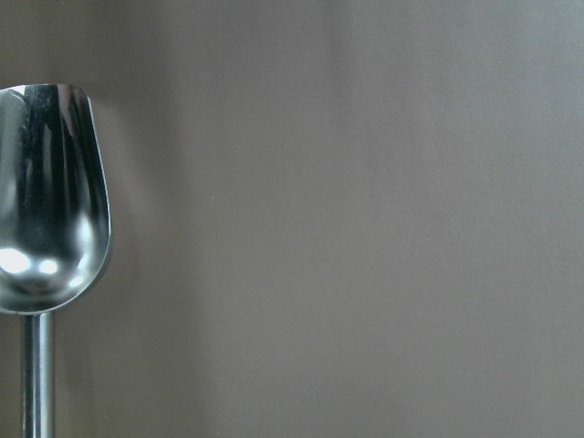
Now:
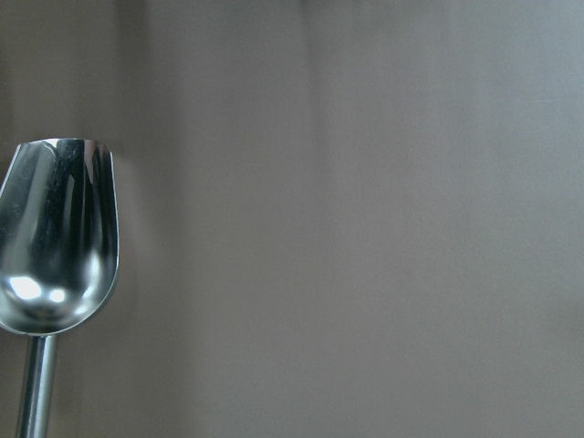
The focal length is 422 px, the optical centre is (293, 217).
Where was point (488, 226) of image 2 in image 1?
[537, 160]
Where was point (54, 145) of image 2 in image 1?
[22, 93]
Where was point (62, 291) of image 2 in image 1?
[54, 261]
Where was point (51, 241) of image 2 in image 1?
[34, 206]
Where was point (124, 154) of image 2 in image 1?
[105, 100]
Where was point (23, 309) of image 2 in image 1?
[12, 285]
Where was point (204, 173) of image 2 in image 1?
[202, 116]
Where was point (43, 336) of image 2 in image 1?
[36, 314]
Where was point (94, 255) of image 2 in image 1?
[84, 218]
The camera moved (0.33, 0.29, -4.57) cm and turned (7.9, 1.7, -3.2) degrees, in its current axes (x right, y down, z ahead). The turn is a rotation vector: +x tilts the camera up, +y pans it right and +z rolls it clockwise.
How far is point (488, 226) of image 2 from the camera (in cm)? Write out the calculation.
Same point in image 1: (537, 160)
Lens distortion: small
Without the rotation = (537, 160) rotated by (-7.9, -1.7, 3.2) degrees = (520, 232)
Shift in x = 520 - 488 = 32 px
Pixels from centre = 520 - 293 = 227 px
Depth = (focal length * move right - pixels from centre * move ahead) / shift = (422 * 0.33 - 227 * (-4.57)) / 32 = (139.26 - (-1037.39)) / 32 = 1176.65 / 32 = 36.8 cm
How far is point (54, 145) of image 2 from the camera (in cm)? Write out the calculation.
Same point in image 1: (22, 93)
Lens distortion: small
Without the rotation = (22, 93) rotated by (-7.9, -1.7, 3.2) degrees = (19, 137)
Shift in x = 19 - 54 = -35 px
Pixels from centre = 19 - 293 = -274 px
Depth = (focal length * move right - pixels from centre * move ahead) / shift = (422 * 0.33 - (-274) * (-4.57)) / (-35) = (139.26 - 1252.18) / (-35) = -1112.92 / (-35) = 31.8 cm
